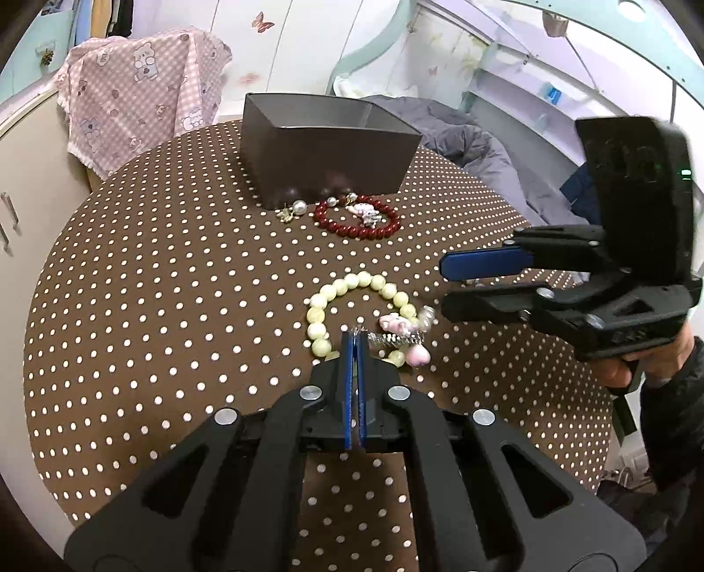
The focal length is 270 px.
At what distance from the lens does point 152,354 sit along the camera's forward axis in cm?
10.2

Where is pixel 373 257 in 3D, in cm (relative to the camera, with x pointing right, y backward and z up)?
(1.4, -19.3, 1.1)

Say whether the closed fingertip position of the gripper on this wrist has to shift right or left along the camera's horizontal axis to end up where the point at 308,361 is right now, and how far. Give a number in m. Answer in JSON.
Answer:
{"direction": "left", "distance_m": 0.022}

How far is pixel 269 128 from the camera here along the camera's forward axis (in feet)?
0.50

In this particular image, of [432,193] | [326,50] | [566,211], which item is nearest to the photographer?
[432,193]

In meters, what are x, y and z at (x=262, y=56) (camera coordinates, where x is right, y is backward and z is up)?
(-0.504, -1.088, 1.187)

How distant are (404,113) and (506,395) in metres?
1.47

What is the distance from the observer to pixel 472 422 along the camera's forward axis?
0.200 feet

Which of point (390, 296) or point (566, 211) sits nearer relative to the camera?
point (390, 296)

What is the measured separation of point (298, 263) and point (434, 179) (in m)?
0.24

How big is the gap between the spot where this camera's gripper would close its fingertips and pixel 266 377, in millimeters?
45

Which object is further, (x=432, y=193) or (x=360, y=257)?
(x=432, y=193)

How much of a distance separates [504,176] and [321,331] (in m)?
0.94

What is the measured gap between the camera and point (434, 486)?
4.1 cm

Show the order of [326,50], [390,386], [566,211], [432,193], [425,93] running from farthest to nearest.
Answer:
[425,93], [326,50], [566,211], [432,193], [390,386]

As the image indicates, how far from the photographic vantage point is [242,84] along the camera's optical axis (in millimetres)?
1171

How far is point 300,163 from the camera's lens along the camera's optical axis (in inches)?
6.94

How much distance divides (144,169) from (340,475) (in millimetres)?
285

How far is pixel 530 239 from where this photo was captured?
146 millimetres

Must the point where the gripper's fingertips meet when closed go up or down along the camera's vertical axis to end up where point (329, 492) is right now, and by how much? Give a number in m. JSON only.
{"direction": "down", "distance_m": 0.059}

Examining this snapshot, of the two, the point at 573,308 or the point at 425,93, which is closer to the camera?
the point at 573,308

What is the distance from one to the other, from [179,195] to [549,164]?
6.292 ft

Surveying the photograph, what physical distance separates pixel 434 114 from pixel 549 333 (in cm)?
160.8

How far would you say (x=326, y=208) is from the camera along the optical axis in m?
0.21

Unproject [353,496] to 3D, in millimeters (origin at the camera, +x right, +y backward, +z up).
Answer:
(0, -88, -97)

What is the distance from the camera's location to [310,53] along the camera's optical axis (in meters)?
1.18

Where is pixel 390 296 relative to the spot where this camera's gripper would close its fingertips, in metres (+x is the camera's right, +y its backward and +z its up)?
(0.023, -0.038, 0.020)
